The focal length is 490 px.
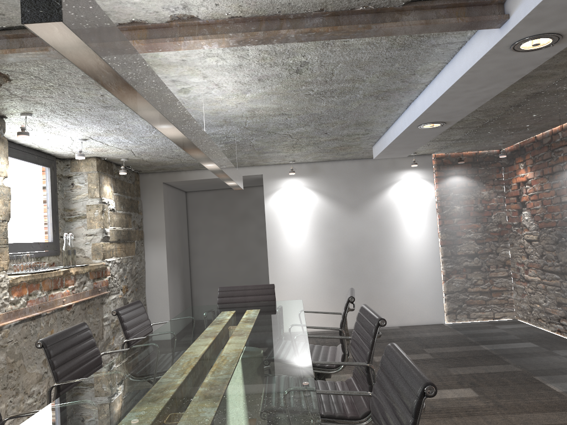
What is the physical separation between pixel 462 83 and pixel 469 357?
9.24 ft

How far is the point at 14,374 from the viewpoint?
3247mm

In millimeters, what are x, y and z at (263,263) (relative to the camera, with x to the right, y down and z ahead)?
(-313, 794, 7608)

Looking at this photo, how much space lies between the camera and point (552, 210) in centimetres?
347

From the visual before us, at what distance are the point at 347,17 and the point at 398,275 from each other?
4600 millimetres

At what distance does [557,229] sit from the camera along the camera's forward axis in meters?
3.42

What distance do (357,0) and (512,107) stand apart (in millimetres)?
2536

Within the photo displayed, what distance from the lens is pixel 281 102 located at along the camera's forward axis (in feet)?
11.1

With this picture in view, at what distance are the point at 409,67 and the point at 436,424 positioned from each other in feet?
7.13

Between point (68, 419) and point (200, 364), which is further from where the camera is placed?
point (200, 364)

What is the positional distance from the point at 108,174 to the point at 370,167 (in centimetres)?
317

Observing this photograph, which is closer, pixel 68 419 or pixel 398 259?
pixel 68 419

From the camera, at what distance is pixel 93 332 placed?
454 cm

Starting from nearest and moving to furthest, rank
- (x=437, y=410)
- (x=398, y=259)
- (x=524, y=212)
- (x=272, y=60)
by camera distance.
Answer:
(x=272, y=60) → (x=437, y=410) → (x=524, y=212) → (x=398, y=259)

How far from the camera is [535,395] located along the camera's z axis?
135 inches

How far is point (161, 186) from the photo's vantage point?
6.32 meters

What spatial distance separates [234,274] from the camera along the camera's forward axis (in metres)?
7.61

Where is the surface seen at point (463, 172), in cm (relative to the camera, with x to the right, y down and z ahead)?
(190, -42, 520)

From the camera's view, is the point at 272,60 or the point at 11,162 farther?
the point at 11,162

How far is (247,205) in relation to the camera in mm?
7658

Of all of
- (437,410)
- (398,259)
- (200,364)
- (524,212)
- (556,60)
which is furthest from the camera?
(398,259)

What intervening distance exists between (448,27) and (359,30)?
0.38 meters

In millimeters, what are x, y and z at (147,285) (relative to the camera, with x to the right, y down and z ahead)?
(-1741, 929, 6263)
